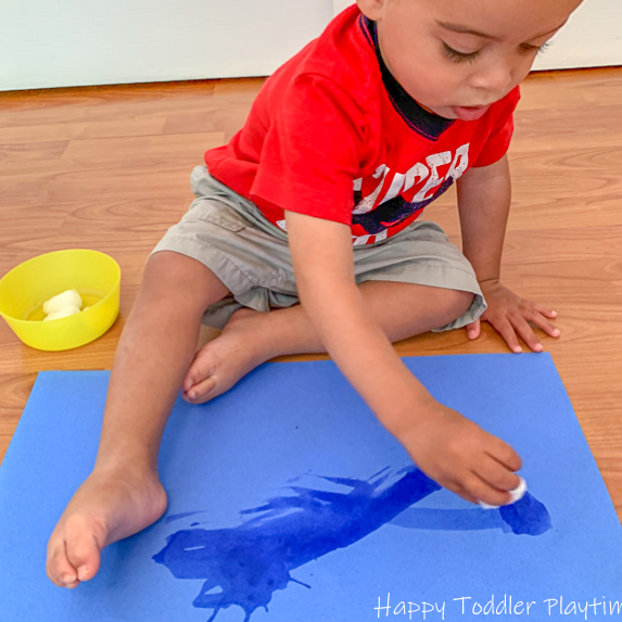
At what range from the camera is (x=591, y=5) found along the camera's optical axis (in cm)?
122

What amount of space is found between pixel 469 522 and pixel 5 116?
45.2 inches

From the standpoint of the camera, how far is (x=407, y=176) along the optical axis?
0.59 meters

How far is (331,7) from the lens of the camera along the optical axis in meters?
1.22

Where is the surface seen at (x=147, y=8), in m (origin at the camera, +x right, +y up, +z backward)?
(-0.31, 0.58, -1.22)

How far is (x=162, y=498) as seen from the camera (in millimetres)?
550

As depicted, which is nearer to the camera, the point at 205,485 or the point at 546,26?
the point at 546,26

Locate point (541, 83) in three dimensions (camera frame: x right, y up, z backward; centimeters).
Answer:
(46, 45, -127)

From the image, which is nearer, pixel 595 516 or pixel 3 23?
pixel 595 516

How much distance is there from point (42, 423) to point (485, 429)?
0.43m

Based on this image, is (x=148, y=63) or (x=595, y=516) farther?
(x=148, y=63)

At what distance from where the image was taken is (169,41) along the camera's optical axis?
1.27 metres

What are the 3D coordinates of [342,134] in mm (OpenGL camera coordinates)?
(25, 140, -508)

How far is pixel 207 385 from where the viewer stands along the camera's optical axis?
630 mm

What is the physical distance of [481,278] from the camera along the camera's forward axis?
0.77 metres

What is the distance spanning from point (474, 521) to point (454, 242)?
1.37ft

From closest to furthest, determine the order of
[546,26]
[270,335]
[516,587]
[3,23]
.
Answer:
[546,26], [516,587], [270,335], [3,23]

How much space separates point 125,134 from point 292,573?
901 mm

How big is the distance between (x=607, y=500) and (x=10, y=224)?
84 centimetres

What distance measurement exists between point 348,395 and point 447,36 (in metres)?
0.36

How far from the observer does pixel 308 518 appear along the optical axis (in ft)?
1.79

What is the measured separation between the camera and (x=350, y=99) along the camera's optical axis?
511 mm

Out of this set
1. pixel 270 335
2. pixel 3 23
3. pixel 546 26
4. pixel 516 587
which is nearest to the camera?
pixel 546 26
